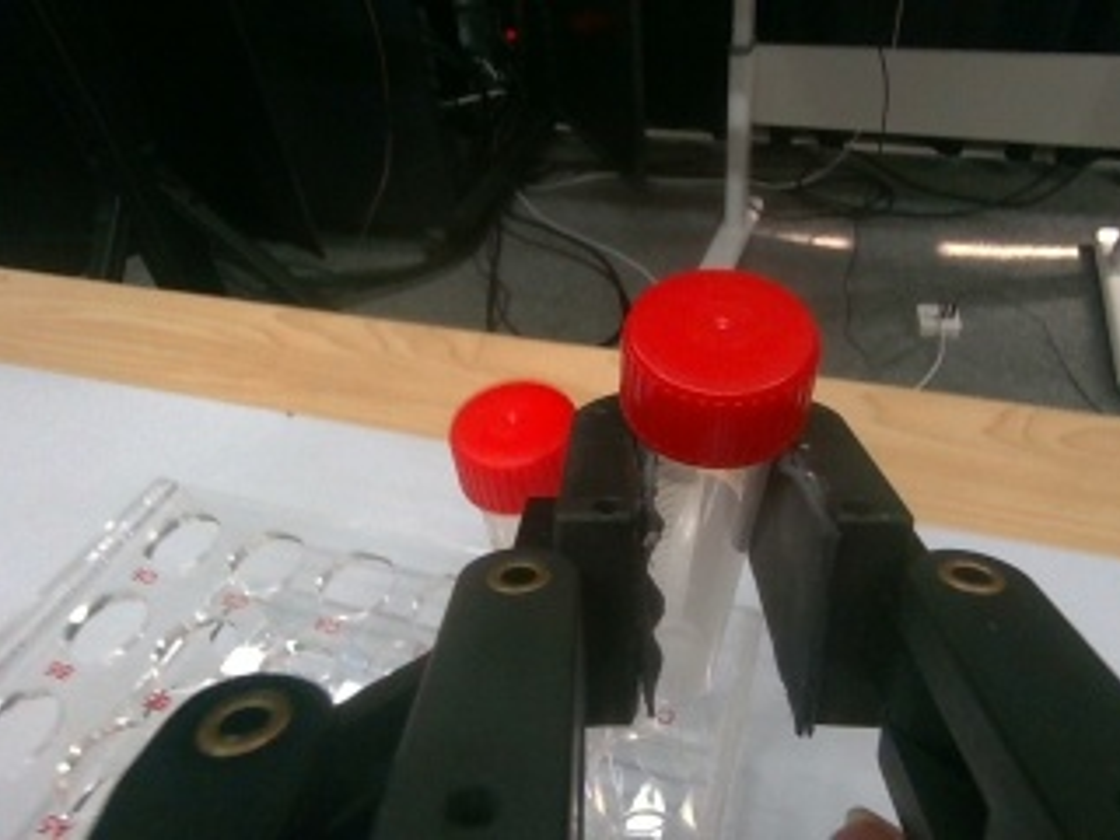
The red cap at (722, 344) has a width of 0.6 in.
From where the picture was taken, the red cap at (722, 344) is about 2.6 in away.
